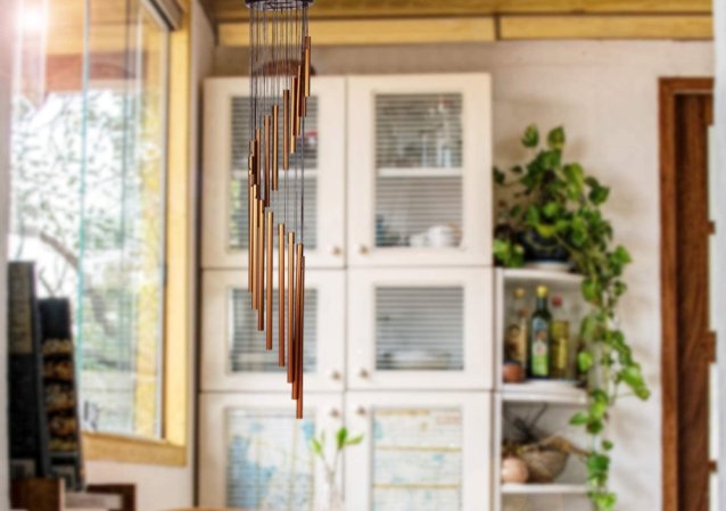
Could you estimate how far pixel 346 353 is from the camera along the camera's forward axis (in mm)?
4512

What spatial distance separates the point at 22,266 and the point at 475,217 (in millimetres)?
2070

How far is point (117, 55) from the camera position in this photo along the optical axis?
3.77 meters

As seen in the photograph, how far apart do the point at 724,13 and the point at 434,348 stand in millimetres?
2304

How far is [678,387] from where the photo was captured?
15.9 feet

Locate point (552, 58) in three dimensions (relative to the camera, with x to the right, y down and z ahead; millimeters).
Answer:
(670, -696, 4910)

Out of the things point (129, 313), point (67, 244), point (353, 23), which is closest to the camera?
point (67, 244)

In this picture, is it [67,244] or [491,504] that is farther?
[491,504]

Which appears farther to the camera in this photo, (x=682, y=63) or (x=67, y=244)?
(x=682, y=63)

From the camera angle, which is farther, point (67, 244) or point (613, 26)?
point (613, 26)

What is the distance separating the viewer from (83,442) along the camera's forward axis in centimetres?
329

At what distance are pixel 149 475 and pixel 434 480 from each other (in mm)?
995

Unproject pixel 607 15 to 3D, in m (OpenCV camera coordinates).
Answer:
(0.85, -0.84, 4.86)

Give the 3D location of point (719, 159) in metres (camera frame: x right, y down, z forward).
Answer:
(0.60, -0.16, 2.32)

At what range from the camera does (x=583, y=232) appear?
4551mm

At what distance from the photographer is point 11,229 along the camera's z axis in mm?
2945

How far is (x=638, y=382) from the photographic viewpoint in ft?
15.1

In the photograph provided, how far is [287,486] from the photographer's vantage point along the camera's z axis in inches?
178

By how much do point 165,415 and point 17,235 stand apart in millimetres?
1457

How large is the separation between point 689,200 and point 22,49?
2693 millimetres

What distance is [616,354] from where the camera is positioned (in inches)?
191

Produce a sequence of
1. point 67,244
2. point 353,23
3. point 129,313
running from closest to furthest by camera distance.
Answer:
point 67,244 < point 129,313 < point 353,23

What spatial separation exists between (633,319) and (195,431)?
1559mm
